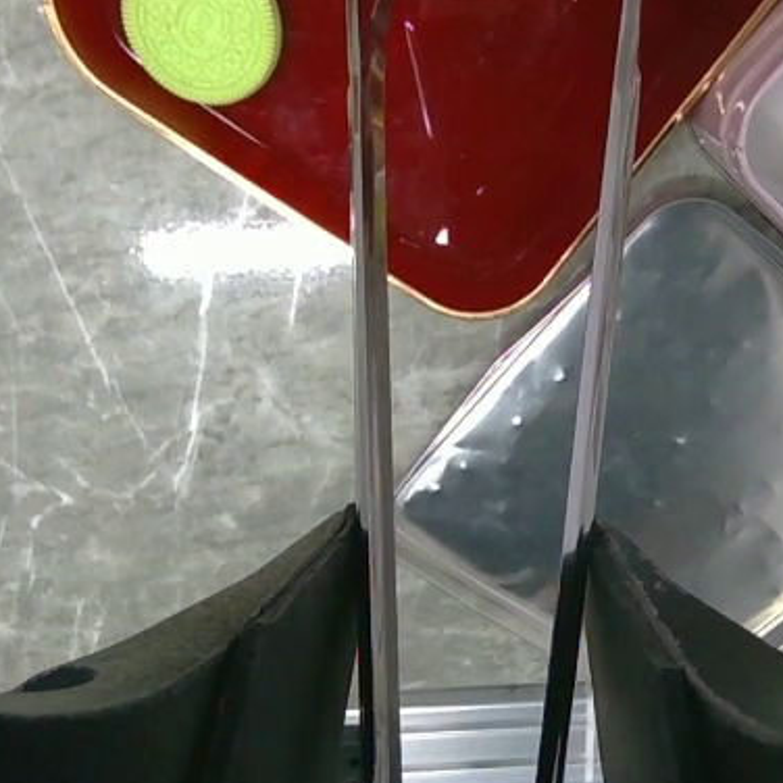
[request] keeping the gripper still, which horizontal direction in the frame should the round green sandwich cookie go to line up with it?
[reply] Right.
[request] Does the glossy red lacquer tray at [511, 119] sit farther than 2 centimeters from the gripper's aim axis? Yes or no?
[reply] No.
